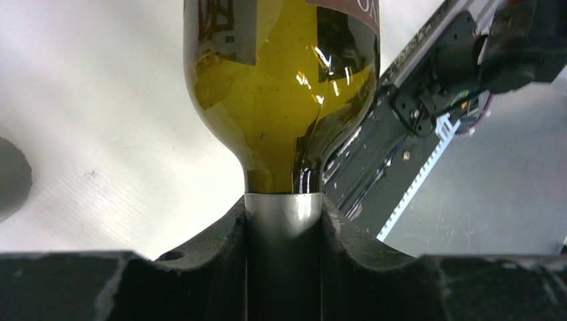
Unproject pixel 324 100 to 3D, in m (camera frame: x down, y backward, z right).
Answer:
(-0.019, -0.093, 0.012)

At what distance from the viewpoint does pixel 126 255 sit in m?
0.04

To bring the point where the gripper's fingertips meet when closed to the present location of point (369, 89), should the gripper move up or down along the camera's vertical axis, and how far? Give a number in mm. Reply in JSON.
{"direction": "up", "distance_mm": 45}

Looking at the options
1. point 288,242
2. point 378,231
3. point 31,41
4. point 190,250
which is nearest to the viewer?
point 190,250

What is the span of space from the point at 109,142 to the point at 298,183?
8.32 inches

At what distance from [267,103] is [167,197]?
8.21 inches

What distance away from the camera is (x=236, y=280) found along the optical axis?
0.300ft

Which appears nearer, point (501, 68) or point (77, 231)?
point (77, 231)

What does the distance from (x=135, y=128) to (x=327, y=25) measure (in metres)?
0.22

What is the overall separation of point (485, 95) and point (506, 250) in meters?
0.27

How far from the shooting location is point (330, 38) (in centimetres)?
8.9

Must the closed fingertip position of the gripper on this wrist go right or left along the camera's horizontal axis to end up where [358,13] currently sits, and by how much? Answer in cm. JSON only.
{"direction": "right", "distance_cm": 2.5}

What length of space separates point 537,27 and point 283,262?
32.8cm

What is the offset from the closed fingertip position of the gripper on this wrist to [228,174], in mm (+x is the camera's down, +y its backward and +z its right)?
(-5, -137, -57)

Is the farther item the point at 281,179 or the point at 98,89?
the point at 98,89

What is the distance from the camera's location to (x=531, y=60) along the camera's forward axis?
0.27 metres

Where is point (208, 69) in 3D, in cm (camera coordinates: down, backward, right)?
(-2.9, -9.2, -2.5)

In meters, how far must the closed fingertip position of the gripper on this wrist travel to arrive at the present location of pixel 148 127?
0.17

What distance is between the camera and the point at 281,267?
0.320ft

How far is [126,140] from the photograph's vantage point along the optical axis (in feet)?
0.81

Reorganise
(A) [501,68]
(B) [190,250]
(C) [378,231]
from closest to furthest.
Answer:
(B) [190,250]
(A) [501,68]
(C) [378,231]

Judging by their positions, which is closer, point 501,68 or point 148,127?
point 148,127

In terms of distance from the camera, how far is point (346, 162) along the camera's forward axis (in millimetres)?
343

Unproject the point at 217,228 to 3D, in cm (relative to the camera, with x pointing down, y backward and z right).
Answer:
(2.2, -9.6, -2.3)

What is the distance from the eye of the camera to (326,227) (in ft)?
0.33

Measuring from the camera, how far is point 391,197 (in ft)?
1.22

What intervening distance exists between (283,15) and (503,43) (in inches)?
11.82
